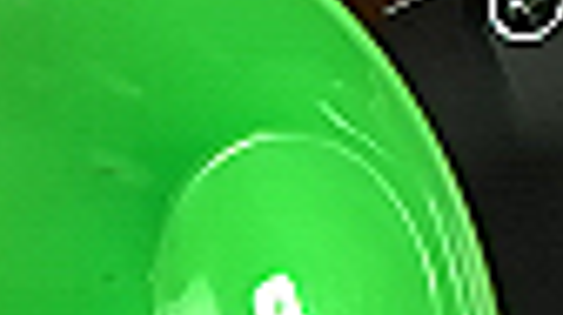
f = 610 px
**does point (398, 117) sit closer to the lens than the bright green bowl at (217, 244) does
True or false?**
True

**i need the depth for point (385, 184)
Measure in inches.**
Looks like 6.3 in.

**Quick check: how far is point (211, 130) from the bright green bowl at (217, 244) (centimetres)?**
Just about 3.6 cm.

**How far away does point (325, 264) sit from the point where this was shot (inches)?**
I'd estimate 6.8 in.

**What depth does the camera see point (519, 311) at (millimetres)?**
399 mm.

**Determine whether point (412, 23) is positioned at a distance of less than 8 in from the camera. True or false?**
False

